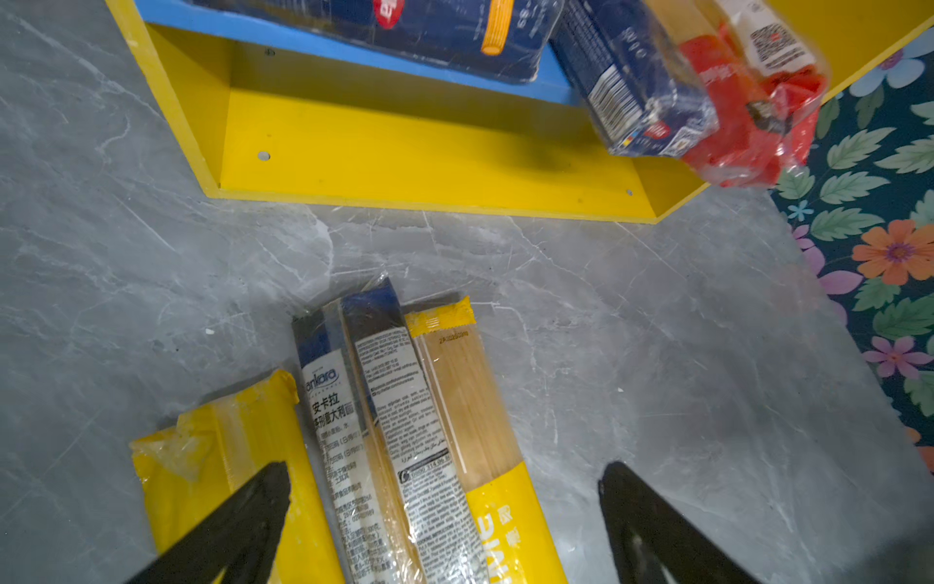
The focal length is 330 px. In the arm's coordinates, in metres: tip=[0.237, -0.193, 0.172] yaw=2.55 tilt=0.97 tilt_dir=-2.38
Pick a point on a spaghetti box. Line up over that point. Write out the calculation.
Spaghetti box: pixel (653, 114)
Going straight down, the gripper lands at: (384, 478)
Error right in the image ~ 0.119 m
Error up in the image ~ 0.171 m
Image right, in the arm's axes = (cos(yaw), sin(yaw)) = (cos(2.55), sin(2.55)) = (-0.830, 0.558)
Image up, in the arm's axes = (-sin(yaw), cos(yaw)) = (-0.558, -0.830)
Move = error right * image right + error up * image up = 0.119 * (-0.830, 0.558) + 0.171 * (-0.558, -0.830) = (-0.194, -0.076) m
Target = tip + move = (0.237, -0.193) + (-0.194, -0.076) = (0.043, -0.269) m
Distance to move = sqrt((-0.194)**2 + (-0.076)**2) = 0.208 m
Lined up before the move (within 0.02 m)? 0.208 >= 0.02, so no
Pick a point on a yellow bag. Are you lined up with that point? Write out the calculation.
Yellow bag: pixel (196, 461)
Going straight down, the gripper lands at: (384, 478)
Error right in the image ~ -0.105 m
Error up in the image ~ 0.009 m
Image right, in the arm's axes = (cos(yaw), sin(yaw)) = (cos(2.55), sin(2.55)) = (-0.830, 0.558)
Image up, in the arm's axes = (-sin(yaw), cos(yaw)) = (-0.558, -0.830)
Move = error right * image right + error up * image up = -0.105 * (-0.830, 0.558) + 0.009 * (-0.558, -0.830) = (0.082, -0.066) m
Target = tip + move = (0.237, -0.193) + (0.082, -0.066) = (0.319, -0.259) m
Distance to move = sqrt(0.082**2 + (-0.066)**2) = 0.105 m
Lined up (within 0.02 m)? 0.105 >= 0.02, so no
